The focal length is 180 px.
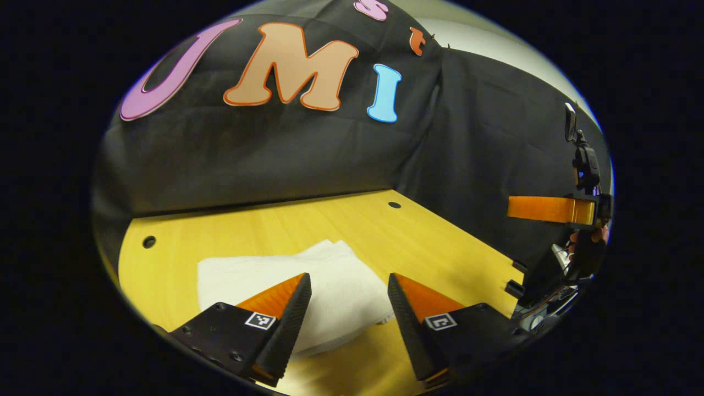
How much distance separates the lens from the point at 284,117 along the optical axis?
35.2 centimetres

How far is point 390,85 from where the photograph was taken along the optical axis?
1.431 ft

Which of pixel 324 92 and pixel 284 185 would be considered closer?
pixel 324 92

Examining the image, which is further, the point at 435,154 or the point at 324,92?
the point at 435,154

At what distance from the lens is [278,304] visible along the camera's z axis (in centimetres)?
8.1

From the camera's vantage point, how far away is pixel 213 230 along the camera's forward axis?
33.0cm

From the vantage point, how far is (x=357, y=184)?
634mm

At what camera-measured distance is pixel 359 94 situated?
1.363ft

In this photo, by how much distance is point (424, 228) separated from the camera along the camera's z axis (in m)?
0.509

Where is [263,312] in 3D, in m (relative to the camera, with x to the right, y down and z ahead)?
(-0.047, 0.068, 0.068)

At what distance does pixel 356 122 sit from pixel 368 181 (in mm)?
264

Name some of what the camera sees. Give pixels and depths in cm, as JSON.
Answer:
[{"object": "black cloth wall", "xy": [275, 159], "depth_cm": 41.2}]

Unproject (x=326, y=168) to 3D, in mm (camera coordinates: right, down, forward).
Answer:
(-75, -114, 519)

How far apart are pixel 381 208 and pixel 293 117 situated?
16.83 inches

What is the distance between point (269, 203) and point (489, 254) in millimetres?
673

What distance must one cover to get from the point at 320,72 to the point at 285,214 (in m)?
0.443

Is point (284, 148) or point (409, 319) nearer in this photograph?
point (409, 319)

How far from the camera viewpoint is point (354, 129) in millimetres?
483
